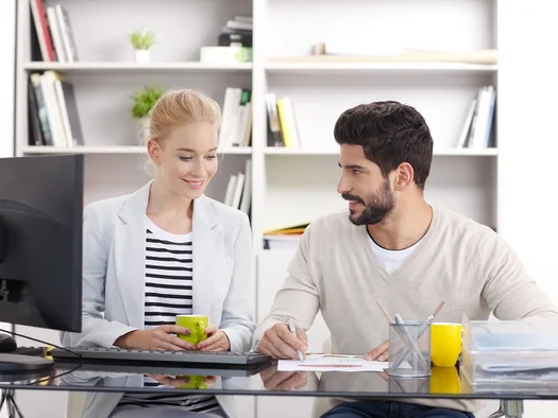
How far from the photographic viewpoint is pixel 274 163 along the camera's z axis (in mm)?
4141

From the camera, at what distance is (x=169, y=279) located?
238 centimetres

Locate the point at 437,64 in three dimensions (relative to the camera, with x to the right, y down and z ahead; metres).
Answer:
(0.66, -0.61, 3.90)

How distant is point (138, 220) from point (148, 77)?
1.89 metres

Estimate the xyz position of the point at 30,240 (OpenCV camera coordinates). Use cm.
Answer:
(-49, 6, 185)

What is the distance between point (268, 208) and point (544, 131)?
1.25 meters

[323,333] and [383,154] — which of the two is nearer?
[383,154]

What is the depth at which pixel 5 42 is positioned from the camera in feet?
12.8

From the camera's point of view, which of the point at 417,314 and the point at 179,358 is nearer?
the point at 179,358

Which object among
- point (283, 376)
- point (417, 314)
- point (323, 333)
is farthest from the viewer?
point (323, 333)

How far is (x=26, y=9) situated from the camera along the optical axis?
13.2ft

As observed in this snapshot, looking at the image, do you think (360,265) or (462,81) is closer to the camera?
(360,265)

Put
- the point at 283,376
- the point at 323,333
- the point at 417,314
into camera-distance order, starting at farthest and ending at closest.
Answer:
the point at 323,333
the point at 417,314
the point at 283,376

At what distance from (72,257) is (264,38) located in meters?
2.36

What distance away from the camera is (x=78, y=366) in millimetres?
1840

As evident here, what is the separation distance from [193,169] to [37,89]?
1.89 metres

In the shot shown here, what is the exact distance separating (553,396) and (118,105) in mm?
2992

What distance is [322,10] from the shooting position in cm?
414

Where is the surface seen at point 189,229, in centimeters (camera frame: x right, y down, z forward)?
(-23, 5, 244)

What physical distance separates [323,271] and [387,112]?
43cm

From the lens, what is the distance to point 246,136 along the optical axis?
3.97 metres

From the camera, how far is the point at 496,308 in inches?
87.5

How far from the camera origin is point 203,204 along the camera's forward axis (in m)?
2.47
